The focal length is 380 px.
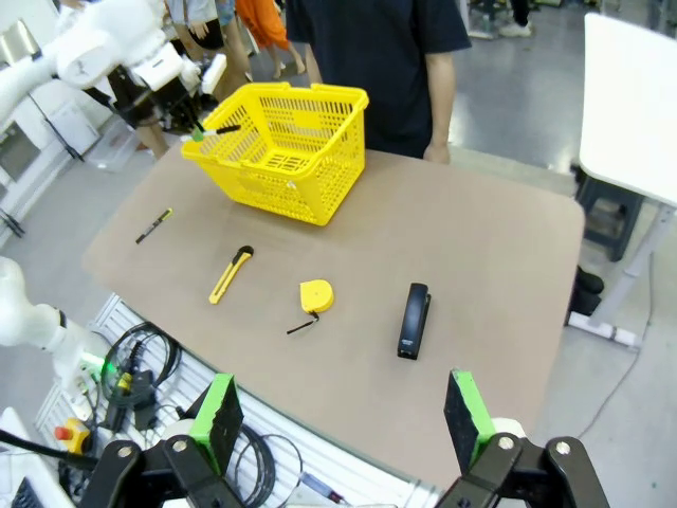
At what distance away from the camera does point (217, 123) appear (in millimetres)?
812

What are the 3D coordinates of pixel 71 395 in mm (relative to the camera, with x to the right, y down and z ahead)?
(-722, 350, 818)

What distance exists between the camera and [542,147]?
2000 mm

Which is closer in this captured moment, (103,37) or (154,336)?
(103,37)

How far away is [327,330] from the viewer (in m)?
0.661

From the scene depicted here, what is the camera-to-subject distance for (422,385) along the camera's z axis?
0.568 m

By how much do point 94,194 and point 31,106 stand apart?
1.415 metres

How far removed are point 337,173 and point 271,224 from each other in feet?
0.651

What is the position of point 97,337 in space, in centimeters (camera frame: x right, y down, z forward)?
(-68.2, 20.3, 92.8)

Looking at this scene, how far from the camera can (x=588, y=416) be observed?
1.192m

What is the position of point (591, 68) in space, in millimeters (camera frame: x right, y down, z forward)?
(822, -641, 940)

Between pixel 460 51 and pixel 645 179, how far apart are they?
8.667ft

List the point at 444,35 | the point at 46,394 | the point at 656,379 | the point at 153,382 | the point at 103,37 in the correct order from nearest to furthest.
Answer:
the point at 103,37 → the point at 444,35 → the point at 153,382 → the point at 656,379 → the point at 46,394

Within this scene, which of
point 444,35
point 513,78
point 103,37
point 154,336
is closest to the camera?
point 103,37

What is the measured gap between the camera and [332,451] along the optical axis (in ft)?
2.216

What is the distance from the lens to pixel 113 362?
89.2 cm

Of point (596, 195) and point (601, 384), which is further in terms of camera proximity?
point (596, 195)

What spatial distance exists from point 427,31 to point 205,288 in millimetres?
744

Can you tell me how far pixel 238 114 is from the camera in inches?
34.43

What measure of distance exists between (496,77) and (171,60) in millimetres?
2656

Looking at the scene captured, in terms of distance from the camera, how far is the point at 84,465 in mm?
523

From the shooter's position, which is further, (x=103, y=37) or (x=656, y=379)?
(x=656, y=379)

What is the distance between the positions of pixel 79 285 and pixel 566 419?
9.581ft
